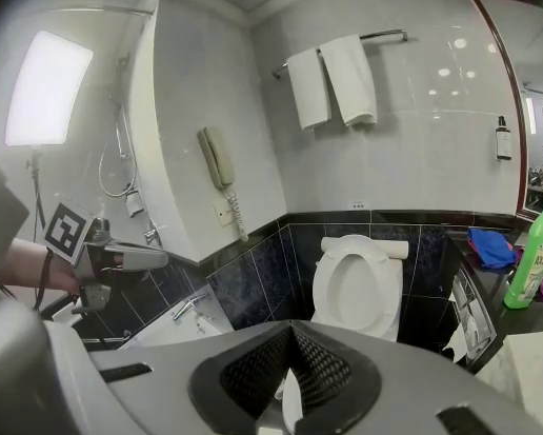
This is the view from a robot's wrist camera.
The additional distance from the camera to point <205, 322>, beyond point <360, 261>, is 0.327 m.
The distance between the lens and point <250, 261> is 0.702 m.
The actual distance between point <205, 322> and point <157, 253> is close to 0.930 m.
Out of point <237, 193> and point <157, 253>, the one further from the camera is point <237, 193>.
Point <162, 234> is at a depth of 0.679 m.
Point <246, 97> sits 0.703 m from the camera.
Straight-line distance, point <162, 234> to point <250, 261>: 0.434 m.
